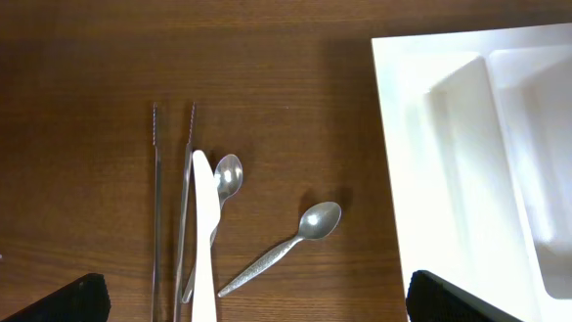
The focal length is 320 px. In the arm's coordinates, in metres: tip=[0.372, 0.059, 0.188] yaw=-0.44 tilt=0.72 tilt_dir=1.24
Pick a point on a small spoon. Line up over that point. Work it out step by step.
Small spoon: at (284, 248)
Spot straight below the gripper: (279, 270)
Error right in the image ≈ 0.005 m
Error up in the image ≈ 0.020 m
Image right, in the arm's axes = (cos(yaw), sin(yaw)) = (cos(-0.44), sin(-0.44)) = (0.905, -0.426)
Image up, in the arm's axes = (-sin(yaw), cos(yaw)) = (0.426, 0.905)
Move = error right * image right + error up * image up = 0.005 * (0.905, -0.426) + 0.020 * (0.426, 0.905) = (0.013, 0.016) m
New position = tip + move = (0.372, 0.059) + (0.013, 0.016) = (0.385, 0.075) m
Length of the move = sqrt(0.013^2 + 0.016^2) = 0.021 m
Lined up already (within 0.02 m)? 0.021 >= 0.02, so no
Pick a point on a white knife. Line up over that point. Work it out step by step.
White knife: at (202, 255)
Spot straight below the gripper: (279, 270)
Error right in the image ≈ -0.070 m
Error up in the image ≈ 0.012 m
Image right, in the arm's axes = (cos(yaw), sin(yaw)) = (cos(-0.44), sin(-0.44)) = (0.905, -0.426)
Image up, in the arm's axes = (-sin(yaw), cos(yaw)) = (0.426, 0.905)
Move = error right * image right + error up * image up = -0.070 * (0.905, -0.426) + 0.012 * (0.426, 0.905) = (-0.058, 0.041) m
New position = tip + move = (0.372, 0.059) + (-0.058, 0.041) = (0.314, 0.100) m
Length of the move = sqrt((-0.058)^2 + 0.041^2) = 0.071 m
Lined up already (within 0.02 m)? 0.071 >= 0.02, so no
